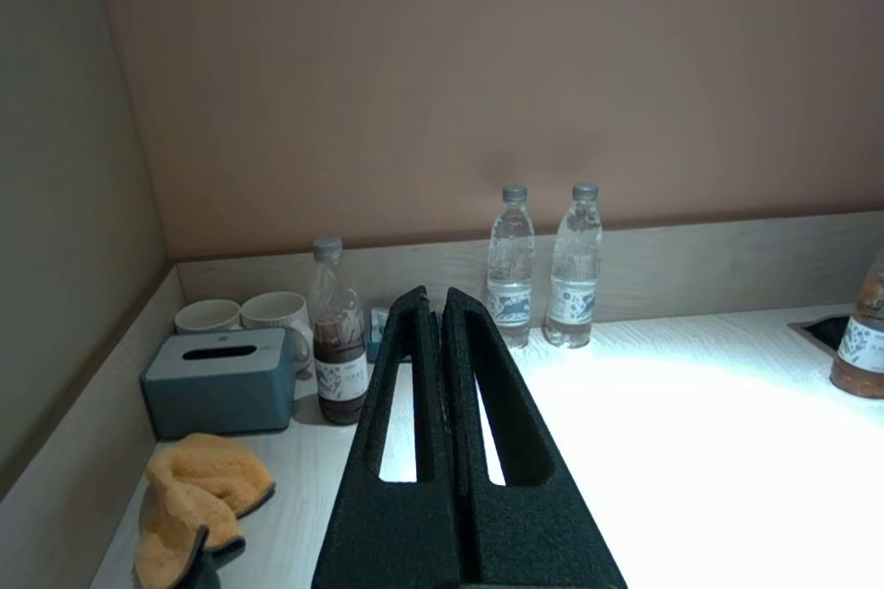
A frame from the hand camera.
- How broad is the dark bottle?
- 6 cm.
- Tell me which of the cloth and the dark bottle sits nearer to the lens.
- The cloth.
